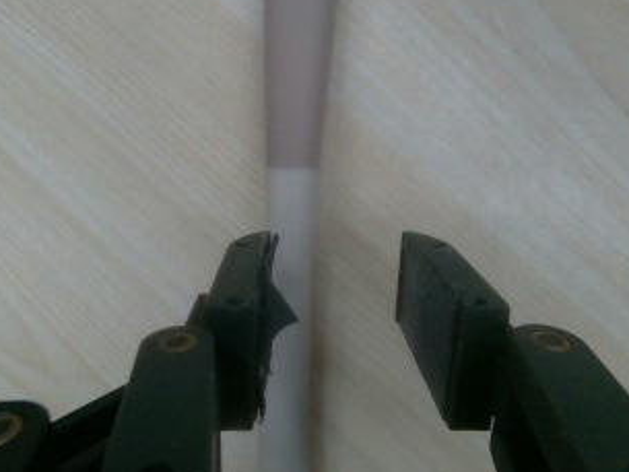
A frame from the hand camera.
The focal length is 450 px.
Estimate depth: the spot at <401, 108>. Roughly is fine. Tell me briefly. I'd estimate 13 centimeters.
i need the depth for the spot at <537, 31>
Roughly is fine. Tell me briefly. Around 13 centimeters.
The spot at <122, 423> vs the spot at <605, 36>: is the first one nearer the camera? Yes.
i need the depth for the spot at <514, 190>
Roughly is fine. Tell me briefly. Its depth is about 13 centimeters.
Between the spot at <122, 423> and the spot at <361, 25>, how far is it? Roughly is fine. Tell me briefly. I get 12 centimeters.
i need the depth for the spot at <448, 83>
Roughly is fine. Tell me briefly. 13 centimeters.
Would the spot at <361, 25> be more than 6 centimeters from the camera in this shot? Yes.
